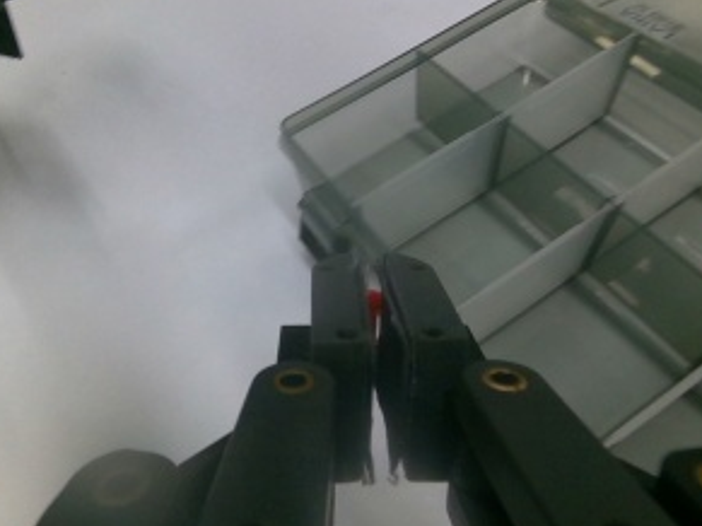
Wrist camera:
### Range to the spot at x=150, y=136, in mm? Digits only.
261

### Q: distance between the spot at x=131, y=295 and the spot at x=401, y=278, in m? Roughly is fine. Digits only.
0.16

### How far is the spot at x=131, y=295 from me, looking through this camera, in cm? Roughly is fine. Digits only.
21

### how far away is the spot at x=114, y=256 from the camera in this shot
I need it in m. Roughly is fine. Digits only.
0.23

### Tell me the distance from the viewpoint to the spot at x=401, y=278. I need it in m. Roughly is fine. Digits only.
0.09

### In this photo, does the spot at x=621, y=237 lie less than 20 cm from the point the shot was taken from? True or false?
true

